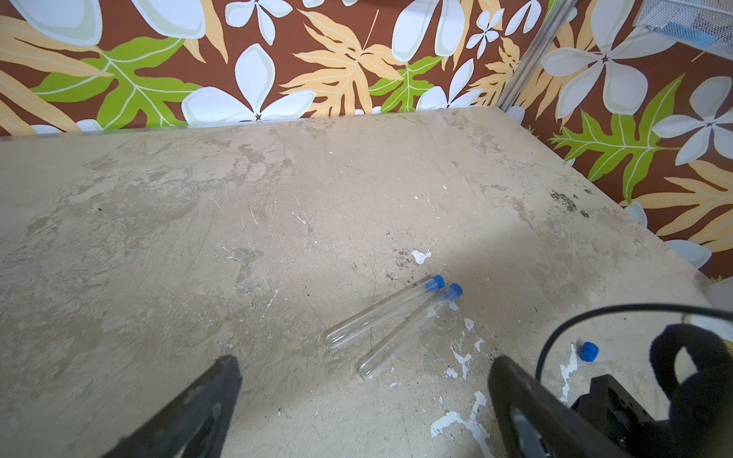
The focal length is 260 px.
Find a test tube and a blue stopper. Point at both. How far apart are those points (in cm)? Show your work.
Test tube: pixel (421, 291), depth ~ 32.3 cm
Blue stopper: pixel (589, 352), depth ~ 31.6 cm
Offset in the image plane ~ 21.6 cm
Depth offset = 32.3 - 31.6 = 0.7 cm
Total distance = sqrt(offset in the image plane**2 + depth offset**2) = sqrt(21.6**2 + 0.7**2) = 21.6 cm
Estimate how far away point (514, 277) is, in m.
0.38
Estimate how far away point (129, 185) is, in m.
0.32
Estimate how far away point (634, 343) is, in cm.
35.5
